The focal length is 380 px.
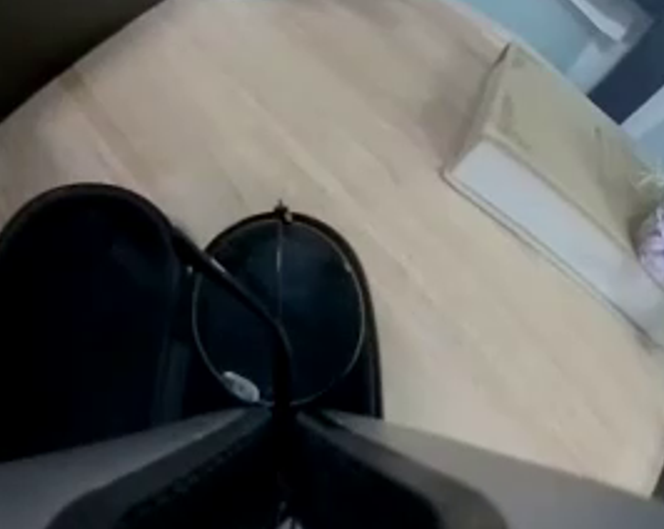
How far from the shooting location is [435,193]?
225 mm

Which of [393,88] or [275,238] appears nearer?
[275,238]

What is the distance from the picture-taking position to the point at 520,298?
21.4 cm

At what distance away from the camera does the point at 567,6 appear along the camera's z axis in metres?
0.533

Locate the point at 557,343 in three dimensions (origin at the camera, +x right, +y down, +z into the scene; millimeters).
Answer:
(135, 48, 210)

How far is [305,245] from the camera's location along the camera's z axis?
0.471 feet

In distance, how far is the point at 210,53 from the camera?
0.710 ft

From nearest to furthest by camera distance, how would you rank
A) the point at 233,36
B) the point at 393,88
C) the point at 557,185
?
the point at 557,185, the point at 233,36, the point at 393,88

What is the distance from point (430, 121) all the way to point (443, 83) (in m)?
0.056

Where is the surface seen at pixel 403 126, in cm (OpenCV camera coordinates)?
(4.9, -9.2, 24.2)

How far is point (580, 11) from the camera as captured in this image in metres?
0.525

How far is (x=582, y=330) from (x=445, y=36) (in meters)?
0.284

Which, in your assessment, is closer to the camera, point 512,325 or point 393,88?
point 512,325

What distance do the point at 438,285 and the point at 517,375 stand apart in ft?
0.216

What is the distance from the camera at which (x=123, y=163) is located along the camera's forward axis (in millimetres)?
168

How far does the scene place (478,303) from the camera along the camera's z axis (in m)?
0.203

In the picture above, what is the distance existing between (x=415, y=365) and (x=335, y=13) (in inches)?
11.09

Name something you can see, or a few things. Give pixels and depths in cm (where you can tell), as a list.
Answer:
- open black case [76, 320]: 12.6 cm
- glasses [278, 315]
